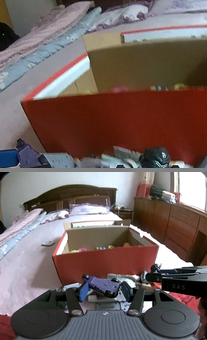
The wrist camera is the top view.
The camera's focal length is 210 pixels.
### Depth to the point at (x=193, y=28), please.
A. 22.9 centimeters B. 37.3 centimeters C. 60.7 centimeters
C.

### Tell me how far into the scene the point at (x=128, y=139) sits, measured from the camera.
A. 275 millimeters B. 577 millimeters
A.

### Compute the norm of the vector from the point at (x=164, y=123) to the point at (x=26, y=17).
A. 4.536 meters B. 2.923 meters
B.

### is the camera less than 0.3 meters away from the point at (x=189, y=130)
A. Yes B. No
A.

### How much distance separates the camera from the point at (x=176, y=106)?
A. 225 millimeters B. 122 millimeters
A.

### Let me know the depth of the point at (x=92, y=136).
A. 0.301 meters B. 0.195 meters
A.

